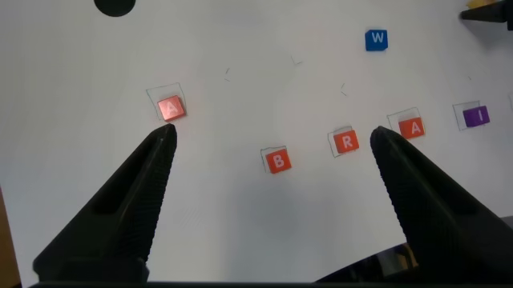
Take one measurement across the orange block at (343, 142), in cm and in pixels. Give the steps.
True span ≈ 3.3 cm
Endpoints: (336, 144), (357, 139)
Span in pixels = √((357 − 336)² + (144 − 139)²) = 22 px
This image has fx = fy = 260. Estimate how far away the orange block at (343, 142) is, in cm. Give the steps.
Distance from the camera = focal length × true span ÷ span in pixels = 260 × 3.3 ÷ 22 = 39.0 cm
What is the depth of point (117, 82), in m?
0.37
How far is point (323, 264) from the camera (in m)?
0.40
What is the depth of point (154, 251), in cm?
36.6
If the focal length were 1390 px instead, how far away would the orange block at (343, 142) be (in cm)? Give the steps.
Distance from the camera = focal length × true span ÷ span in pixels = 1390 × 3.3 ÷ 22 = 208.5 cm
